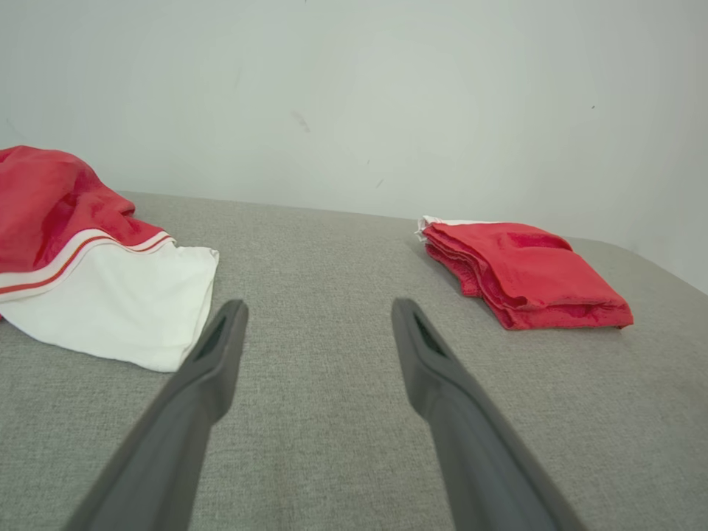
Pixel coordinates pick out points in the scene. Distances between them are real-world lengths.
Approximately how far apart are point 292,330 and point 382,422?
8.5cm

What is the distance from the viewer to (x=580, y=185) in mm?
831

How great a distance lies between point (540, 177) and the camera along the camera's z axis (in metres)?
0.790

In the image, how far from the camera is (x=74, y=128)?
19.78 inches

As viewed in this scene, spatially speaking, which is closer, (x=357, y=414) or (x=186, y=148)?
(x=357, y=414)

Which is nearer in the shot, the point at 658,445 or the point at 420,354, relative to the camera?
the point at 420,354

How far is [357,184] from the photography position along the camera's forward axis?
683 millimetres

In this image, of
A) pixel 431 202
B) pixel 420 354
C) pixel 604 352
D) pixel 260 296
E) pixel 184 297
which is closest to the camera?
pixel 420 354

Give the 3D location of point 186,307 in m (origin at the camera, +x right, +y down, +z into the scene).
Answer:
(-0.114, 0.028, 0.233)

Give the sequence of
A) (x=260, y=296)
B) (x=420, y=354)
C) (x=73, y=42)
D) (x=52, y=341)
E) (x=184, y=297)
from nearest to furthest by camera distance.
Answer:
(x=420, y=354) → (x=52, y=341) → (x=184, y=297) → (x=260, y=296) → (x=73, y=42)

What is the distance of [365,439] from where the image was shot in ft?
0.651

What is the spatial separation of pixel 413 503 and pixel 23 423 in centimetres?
19.9

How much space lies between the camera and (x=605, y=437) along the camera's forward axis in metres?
0.252

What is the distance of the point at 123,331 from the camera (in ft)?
0.674

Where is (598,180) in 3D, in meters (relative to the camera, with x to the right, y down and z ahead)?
(0.524, -0.183, 0.837)

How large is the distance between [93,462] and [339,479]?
0.390ft

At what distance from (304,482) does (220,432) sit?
49 millimetres

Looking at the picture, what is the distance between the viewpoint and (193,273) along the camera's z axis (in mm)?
264

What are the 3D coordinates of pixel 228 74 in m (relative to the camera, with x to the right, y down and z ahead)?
(-0.188, -0.289, 0.534)

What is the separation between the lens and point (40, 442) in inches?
5.82

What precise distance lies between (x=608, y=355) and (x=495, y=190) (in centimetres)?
50.8

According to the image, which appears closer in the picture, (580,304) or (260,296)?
(260,296)

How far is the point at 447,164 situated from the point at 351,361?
567 mm
